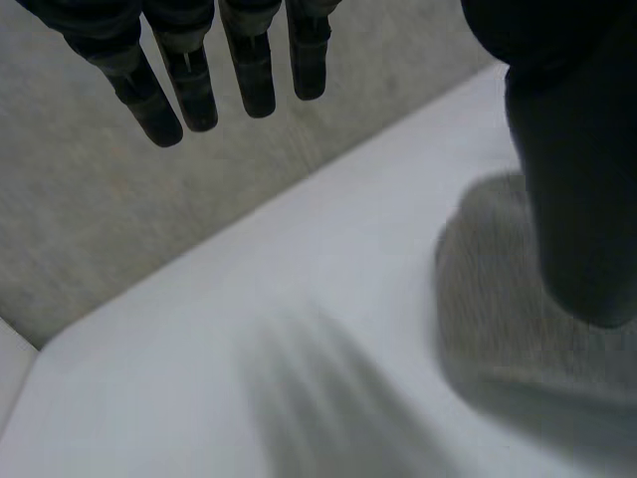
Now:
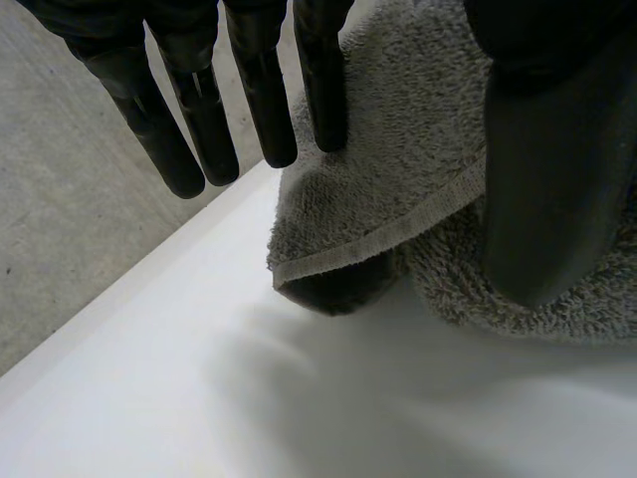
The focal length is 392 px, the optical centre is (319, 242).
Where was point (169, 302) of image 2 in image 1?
[320, 251]
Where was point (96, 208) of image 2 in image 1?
[256, 146]
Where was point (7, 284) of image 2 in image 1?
[187, 194]
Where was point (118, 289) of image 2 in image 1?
[265, 218]
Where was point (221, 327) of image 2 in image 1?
[368, 289]
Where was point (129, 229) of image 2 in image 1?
[277, 167]
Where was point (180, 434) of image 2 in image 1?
[342, 358]
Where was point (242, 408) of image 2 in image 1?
[388, 356]
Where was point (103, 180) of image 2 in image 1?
[266, 123]
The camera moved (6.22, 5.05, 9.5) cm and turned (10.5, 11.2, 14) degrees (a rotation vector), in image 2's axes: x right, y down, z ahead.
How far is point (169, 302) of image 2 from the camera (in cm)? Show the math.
Match in image 1: (320, 251)
Lens distortion: small
Without the rotation = (320, 251) rotated by (-10.5, -11.2, -14) degrees = (253, 333)
Disparity in x = 253 - 169 = 84 px
Pixels from centre = 253 - 319 = -66 px
Depth = (focal length * move right - pixels from centre * move ahead) / disparity = (392 * 6.22 - (-66) * 9.5) / 84 = (2438.24 - (-627)) / 84 = 3065.24 / 84 = 36.5 cm
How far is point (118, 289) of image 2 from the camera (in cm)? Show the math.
Match in image 1: (265, 218)
Lens distortion: small
Without the rotation = (265, 218) rotated by (-10.5, -11.2, -14) degrees = (188, 315)
Disparity in x = 188 - 118 = 70 px
Pixels from centre = 188 - 319 = -131 px
Depth = (focal length * move right - pixels from centre * move ahead) / disparity = (392 * 6.22 - (-131) * 9.5) / 70 = (2438.24 - (-1244.5)) / 70 = 3682.74 / 70 = 52.6 cm
